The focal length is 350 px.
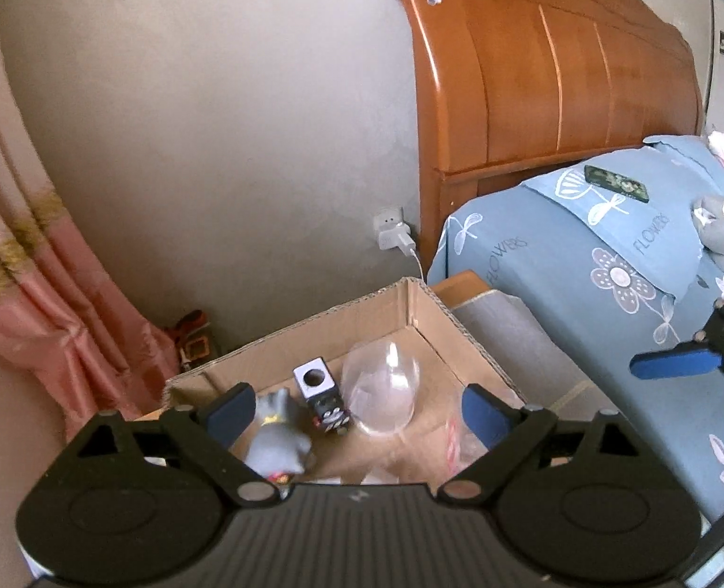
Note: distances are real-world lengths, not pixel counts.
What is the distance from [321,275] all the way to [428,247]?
296 millimetres

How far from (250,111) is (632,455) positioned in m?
0.744

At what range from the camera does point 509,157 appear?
2.277 ft

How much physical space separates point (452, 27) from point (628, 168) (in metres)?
0.536

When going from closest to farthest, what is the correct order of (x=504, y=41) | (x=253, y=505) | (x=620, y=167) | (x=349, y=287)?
1. (x=253, y=505)
2. (x=504, y=41)
3. (x=620, y=167)
4. (x=349, y=287)

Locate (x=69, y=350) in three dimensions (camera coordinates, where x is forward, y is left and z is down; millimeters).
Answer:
(397, 453, 84)

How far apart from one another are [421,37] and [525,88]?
267 mm

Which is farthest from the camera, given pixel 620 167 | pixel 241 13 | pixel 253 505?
pixel 620 167

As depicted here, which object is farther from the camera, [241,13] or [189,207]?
[189,207]

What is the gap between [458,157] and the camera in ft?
2.127

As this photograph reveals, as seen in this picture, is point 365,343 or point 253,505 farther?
point 365,343

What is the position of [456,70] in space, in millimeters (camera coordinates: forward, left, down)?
(547, -179, -422)

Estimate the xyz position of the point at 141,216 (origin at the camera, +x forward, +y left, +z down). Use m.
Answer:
(0.635, 0.474, -0.169)

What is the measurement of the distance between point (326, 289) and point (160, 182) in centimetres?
53.5

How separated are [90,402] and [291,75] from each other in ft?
2.313

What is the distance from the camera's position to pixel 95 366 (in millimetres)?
430

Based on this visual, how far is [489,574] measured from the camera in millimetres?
37

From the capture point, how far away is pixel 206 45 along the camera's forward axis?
1.604 feet

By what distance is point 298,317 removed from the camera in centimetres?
100.1

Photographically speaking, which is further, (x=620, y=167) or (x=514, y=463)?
(x=620, y=167)

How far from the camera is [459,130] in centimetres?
61.2

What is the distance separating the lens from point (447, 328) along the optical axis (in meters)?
0.297

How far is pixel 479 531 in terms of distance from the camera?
0.047 metres
